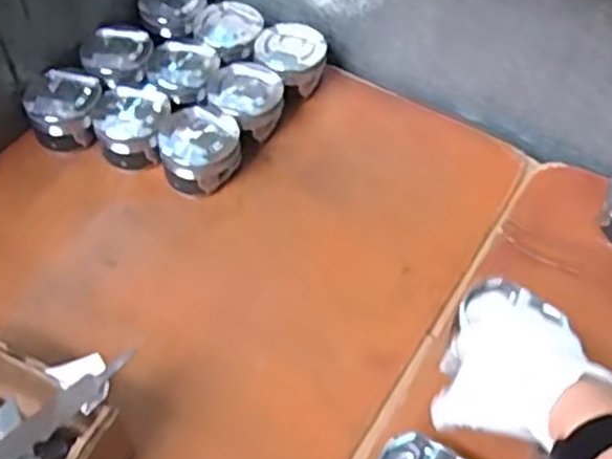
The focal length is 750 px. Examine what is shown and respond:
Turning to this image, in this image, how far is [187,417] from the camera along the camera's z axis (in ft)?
2.132

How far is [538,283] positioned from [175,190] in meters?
0.388

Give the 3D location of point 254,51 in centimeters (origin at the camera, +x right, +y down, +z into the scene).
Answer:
(-6.1, -21.0, 88.4)

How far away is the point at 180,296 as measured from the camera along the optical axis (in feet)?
2.373

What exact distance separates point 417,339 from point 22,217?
1.419 feet

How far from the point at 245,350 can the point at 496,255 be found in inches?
10.76

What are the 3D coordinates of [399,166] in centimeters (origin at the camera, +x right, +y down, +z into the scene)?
(10.3, -7.0, 82.5)

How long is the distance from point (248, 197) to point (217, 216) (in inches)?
1.62

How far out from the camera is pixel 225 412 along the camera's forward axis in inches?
25.81

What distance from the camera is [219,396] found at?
0.661 metres

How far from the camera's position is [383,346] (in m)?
0.692

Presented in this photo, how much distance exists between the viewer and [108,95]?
819 millimetres

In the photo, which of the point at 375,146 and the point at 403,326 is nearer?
the point at 403,326

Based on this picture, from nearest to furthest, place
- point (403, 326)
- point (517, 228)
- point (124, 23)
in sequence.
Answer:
point (403, 326) < point (517, 228) < point (124, 23)

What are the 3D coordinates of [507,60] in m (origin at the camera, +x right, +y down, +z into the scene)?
(0.216, -0.182, 0.805)

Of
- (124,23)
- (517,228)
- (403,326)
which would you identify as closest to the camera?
(403,326)

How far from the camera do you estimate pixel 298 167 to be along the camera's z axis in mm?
817

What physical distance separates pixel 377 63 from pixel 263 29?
144 mm

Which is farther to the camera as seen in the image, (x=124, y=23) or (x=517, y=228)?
(x=124, y=23)

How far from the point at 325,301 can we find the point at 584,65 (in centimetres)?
35.5

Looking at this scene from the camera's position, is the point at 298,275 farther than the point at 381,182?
No

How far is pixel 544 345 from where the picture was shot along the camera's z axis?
1.693 ft

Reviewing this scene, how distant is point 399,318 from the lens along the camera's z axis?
27.95 inches
